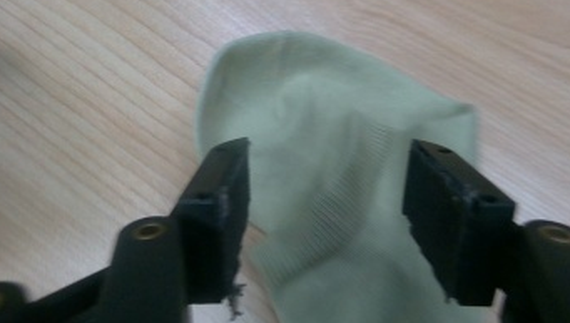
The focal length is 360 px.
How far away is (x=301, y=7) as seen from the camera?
0.503 ft

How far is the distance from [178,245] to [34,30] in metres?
0.142

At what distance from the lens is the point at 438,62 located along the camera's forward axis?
147mm

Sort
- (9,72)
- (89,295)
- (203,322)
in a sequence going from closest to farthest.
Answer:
(89,295)
(203,322)
(9,72)

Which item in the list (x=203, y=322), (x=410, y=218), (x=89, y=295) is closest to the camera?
(x=89, y=295)

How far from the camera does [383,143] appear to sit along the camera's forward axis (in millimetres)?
139

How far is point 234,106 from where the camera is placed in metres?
0.142

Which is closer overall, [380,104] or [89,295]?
[89,295]

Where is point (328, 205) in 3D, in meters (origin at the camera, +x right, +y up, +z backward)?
(0.016, -0.016, -0.133)

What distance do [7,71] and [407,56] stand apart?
0.164 metres

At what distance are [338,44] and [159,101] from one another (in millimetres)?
75

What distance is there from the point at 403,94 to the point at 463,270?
0.087 metres

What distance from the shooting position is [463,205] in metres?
0.071

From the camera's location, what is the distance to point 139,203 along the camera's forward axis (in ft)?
0.446

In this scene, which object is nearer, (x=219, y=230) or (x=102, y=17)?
(x=219, y=230)

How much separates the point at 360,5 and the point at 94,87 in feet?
0.379

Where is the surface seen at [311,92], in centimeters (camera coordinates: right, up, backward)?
(1.0, 2.6, -13.9)

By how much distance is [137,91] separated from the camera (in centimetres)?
14.6

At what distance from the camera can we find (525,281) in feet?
0.200

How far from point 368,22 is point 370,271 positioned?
10.0 cm

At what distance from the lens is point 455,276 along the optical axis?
0.241 ft

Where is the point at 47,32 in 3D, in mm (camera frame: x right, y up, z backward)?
(-100, 55, -153)

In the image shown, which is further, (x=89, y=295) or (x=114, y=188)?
(x=114, y=188)
